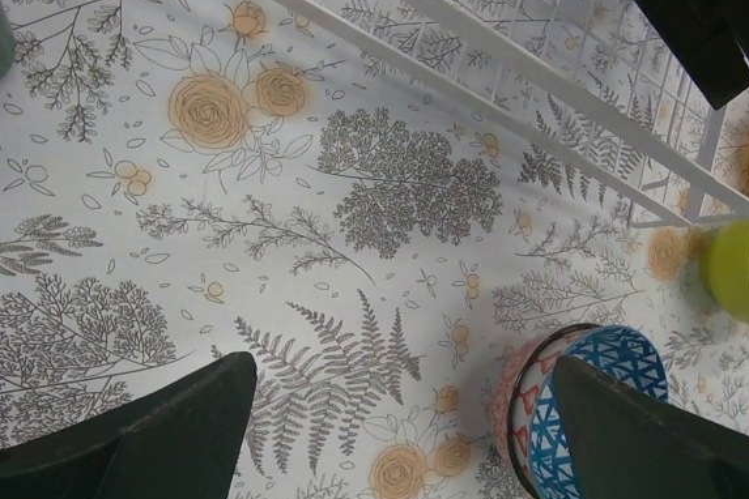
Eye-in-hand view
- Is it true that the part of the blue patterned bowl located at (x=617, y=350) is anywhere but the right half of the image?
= no
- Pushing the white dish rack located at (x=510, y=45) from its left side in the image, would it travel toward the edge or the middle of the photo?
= the edge
